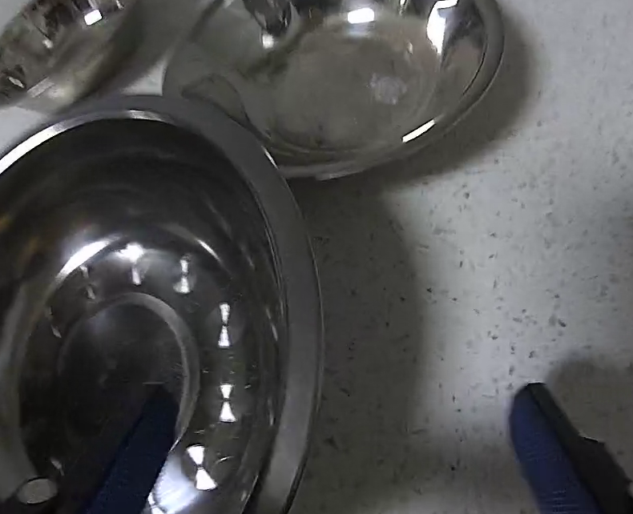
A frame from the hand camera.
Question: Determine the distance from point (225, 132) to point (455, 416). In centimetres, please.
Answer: Roughly 10.8 centimetres in a straight line.

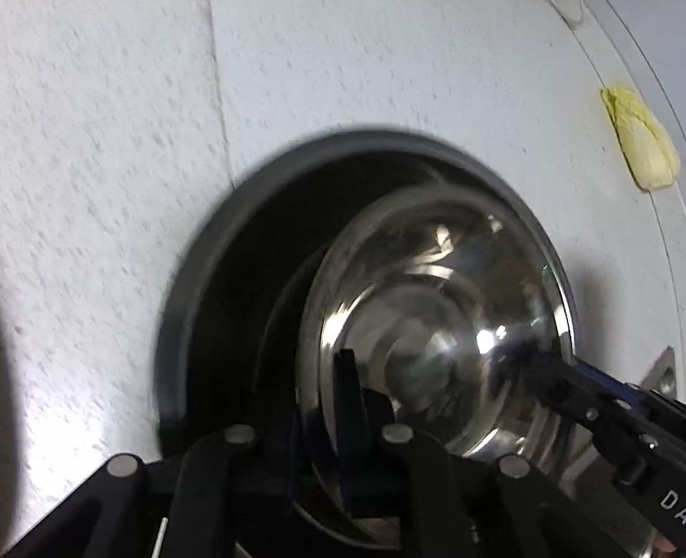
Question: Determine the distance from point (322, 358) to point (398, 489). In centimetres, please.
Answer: Roughly 4.9 centimetres in a straight line.

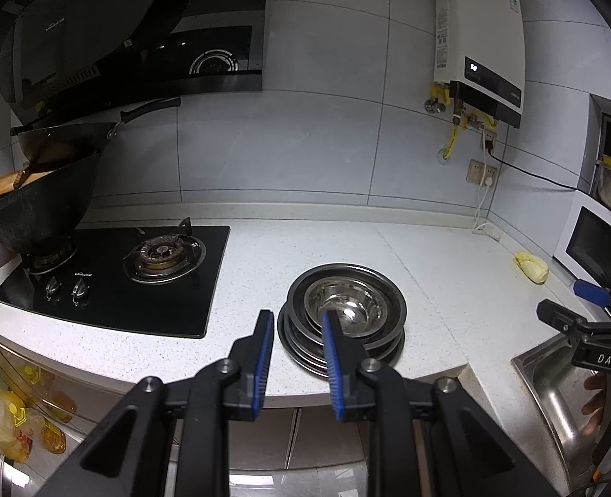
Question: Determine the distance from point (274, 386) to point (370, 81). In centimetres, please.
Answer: Roughly 72.8 centimetres in a straight line.

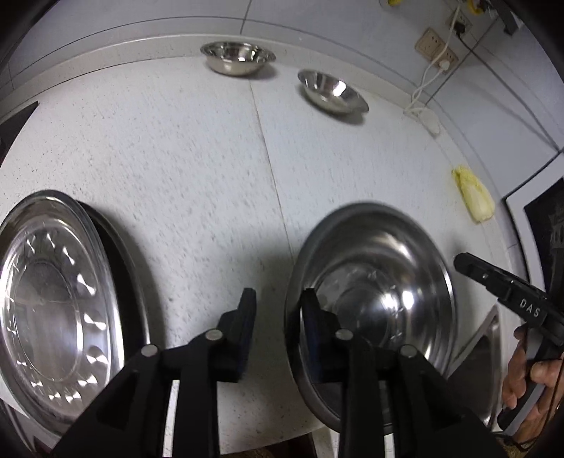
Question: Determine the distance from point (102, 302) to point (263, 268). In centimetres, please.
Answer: Roughly 11.8 centimetres in a straight line.

